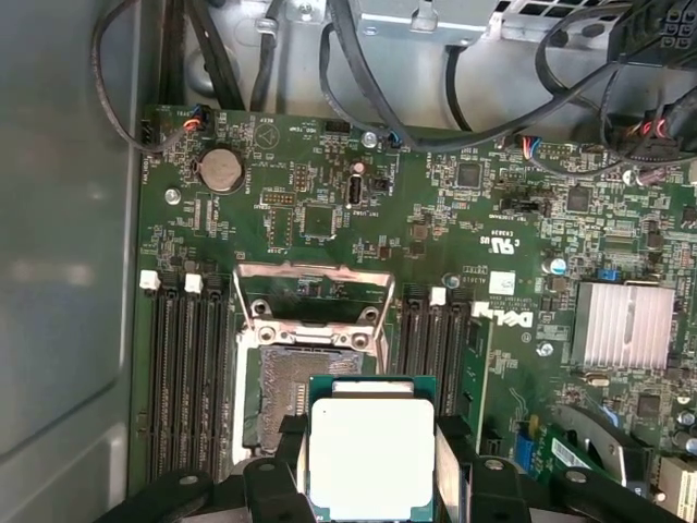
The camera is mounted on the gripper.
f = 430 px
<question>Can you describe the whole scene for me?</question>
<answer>A green Dell circuit board sits inside a grey metal case, with black cables running across the top. An open processor socket has dark memory slots on both sides, and a silver finned heatsink is on the right. In front, a black gripper holds a processor chip near the socket.</answer>
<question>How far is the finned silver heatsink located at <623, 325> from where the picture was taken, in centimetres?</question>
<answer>21.7</answer>
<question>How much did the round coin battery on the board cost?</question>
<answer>The photo doesn't show what the battery cost, so I can't tell.</answer>
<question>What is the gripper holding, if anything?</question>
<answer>A CPU with a silver lid</answer>
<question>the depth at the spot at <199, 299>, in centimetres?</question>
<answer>21.3</answer>
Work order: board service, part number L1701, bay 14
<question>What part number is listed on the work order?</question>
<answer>The part number listed is L1701.</answer>
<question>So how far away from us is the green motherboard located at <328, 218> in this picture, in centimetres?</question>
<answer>21.9</answer>
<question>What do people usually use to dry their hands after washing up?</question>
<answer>A towel</answer>
